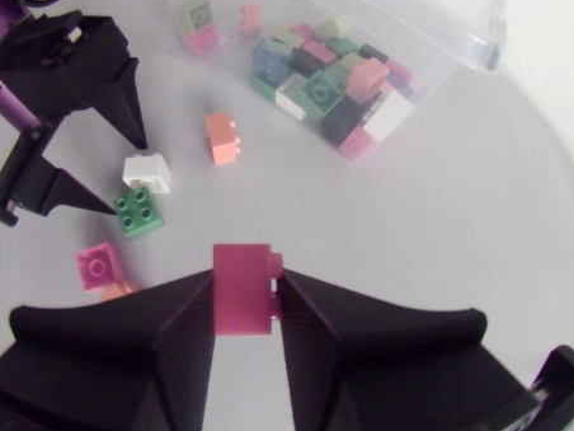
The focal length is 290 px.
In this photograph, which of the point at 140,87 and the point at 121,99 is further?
the point at 140,87

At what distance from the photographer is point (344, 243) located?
236 millimetres

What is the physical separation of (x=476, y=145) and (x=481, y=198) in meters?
0.073

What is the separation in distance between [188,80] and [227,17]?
0.316 ft

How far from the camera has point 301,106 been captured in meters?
0.239

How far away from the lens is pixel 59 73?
7.9 cm

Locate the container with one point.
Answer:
(467, 37)

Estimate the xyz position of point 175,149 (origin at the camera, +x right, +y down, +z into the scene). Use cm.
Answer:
(-9.9, -5.9, 24.0)

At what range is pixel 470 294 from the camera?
23.9 cm

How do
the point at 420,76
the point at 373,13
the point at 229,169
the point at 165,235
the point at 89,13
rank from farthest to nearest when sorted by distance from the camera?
the point at 89,13, the point at 229,169, the point at 165,235, the point at 420,76, the point at 373,13

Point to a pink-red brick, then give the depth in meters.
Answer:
(243, 291), 0.095 meters

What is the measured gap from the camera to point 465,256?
0.821ft

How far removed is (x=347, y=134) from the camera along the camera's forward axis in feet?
0.763

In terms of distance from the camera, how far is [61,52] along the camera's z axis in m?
0.081

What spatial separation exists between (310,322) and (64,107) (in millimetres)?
138

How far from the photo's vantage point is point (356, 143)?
23.5 centimetres

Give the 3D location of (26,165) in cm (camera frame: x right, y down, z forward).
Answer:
(-14.3, -2.6, 10.9)

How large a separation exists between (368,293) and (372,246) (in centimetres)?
4.0

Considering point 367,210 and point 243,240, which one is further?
point 367,210
